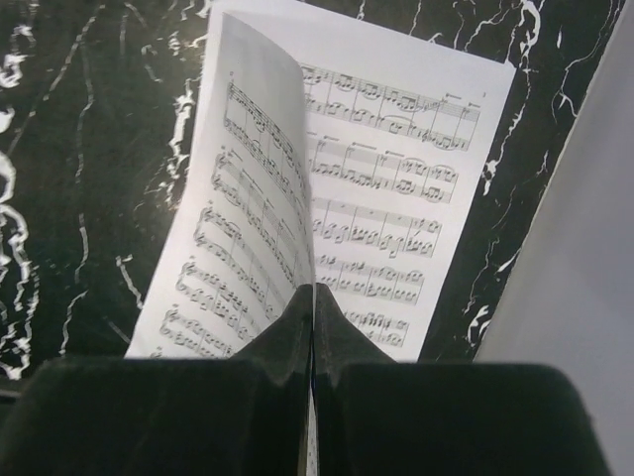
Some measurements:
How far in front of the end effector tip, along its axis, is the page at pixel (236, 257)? The approach depth from the fingertips to the page at pixel (236, 257) is about 10.1 centimetres.
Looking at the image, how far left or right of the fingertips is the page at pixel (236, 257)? The lateral move that lines the hand up with the page at pixel (236, 257) is 6.0 centimetres left.
